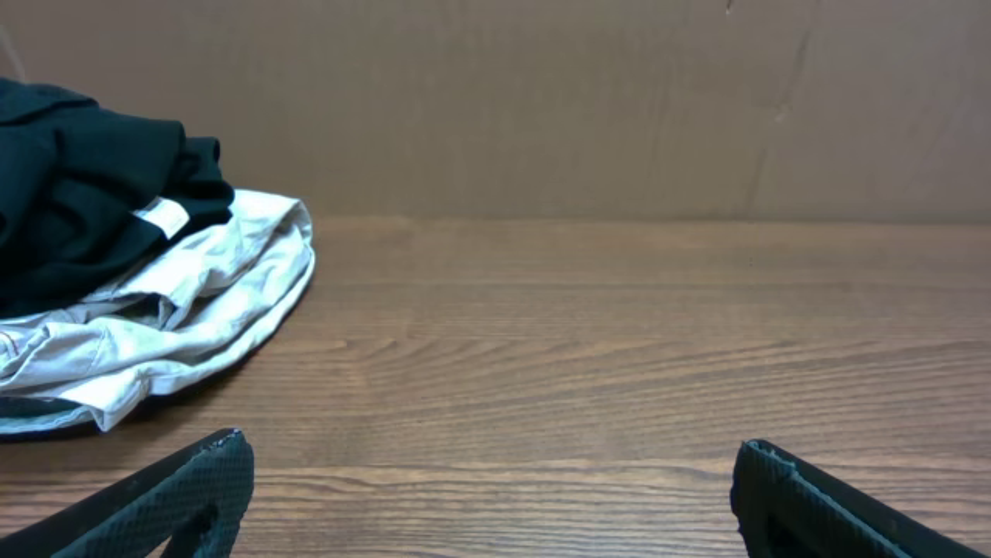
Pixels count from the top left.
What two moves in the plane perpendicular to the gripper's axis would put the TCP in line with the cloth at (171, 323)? left: 20.3cm, then down: 8.8cm
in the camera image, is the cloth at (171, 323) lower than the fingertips no
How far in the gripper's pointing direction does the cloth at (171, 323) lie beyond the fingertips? about 19.6cm
